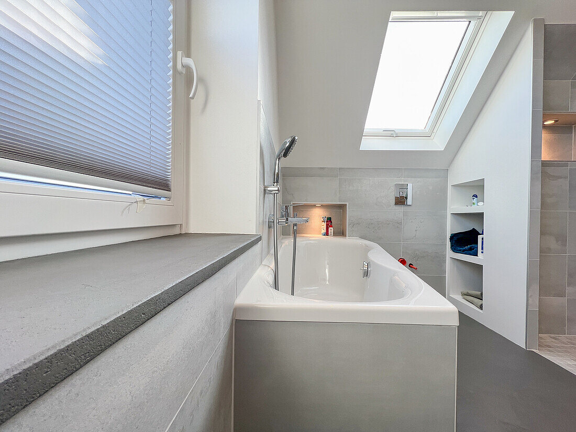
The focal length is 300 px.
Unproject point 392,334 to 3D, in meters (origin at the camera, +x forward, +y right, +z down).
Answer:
(0.78, 0.27, 0.31)

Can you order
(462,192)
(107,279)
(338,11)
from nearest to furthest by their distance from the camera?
1. (107,279)
2. (338,11)
3. (462,192)

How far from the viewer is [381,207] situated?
2.89 m

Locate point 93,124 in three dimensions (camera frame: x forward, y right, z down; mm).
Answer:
(680, -436, -206)

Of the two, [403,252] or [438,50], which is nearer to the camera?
[438,50]

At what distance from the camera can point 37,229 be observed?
21.3 inches

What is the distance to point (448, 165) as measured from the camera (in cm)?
285

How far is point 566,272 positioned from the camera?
201cm

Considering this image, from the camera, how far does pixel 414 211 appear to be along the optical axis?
9.40 feet

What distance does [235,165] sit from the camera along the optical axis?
119cm

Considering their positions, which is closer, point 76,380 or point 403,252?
point 76,380

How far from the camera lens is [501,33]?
191 centimetres

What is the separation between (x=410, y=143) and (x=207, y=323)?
2675mm

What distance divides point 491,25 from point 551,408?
2.22 m

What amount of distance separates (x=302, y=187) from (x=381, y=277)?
5.12 feet

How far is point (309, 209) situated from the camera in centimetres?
309

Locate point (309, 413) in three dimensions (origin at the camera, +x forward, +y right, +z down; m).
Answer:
(0.78, 0.05, 0.51)

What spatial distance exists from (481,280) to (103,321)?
3.09 metres

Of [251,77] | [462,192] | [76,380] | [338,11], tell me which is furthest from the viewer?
[462,192]

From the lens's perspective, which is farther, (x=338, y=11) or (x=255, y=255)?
(x=338, y=11)

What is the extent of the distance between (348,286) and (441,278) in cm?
115

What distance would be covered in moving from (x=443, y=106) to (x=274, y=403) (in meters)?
2.64

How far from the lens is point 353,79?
7.26 feet
